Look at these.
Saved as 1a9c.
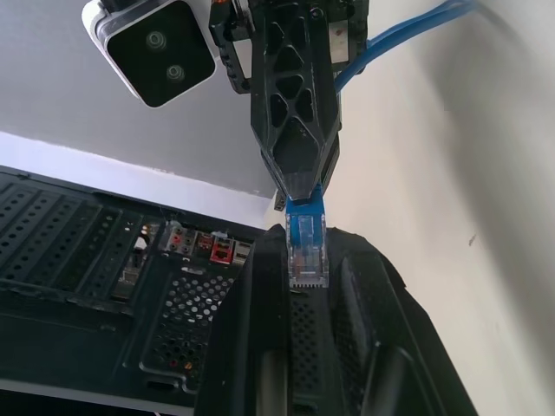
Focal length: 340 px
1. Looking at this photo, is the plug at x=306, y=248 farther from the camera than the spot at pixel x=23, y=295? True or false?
false
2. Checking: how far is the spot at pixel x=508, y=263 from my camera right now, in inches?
approx. 5.9 inches
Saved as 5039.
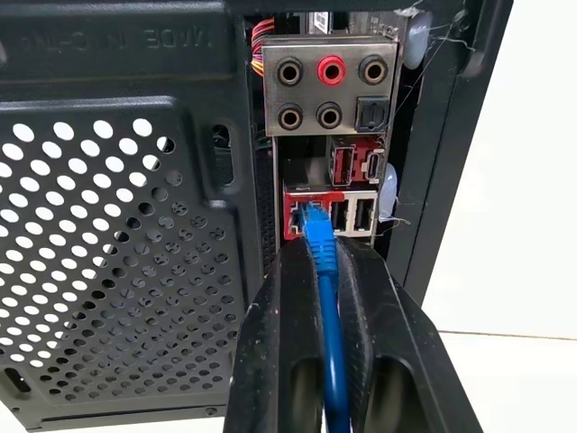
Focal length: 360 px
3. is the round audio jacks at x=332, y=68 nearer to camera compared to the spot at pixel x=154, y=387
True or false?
true
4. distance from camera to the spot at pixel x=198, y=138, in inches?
approx. 4.1 inches
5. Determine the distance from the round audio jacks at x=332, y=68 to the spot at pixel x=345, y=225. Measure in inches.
approx. 2.3 inches
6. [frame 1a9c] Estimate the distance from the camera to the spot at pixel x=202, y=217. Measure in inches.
approx. 15.0 inches
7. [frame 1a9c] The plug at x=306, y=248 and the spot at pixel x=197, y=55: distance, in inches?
approx. 4.3 inches
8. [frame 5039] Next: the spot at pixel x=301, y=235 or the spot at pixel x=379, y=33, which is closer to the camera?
the spot at pixel x=379, y=33
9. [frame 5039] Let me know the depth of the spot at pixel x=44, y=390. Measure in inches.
approx. 6.4 inches
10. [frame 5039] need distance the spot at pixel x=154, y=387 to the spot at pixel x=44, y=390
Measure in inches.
approx. 1.9 inches
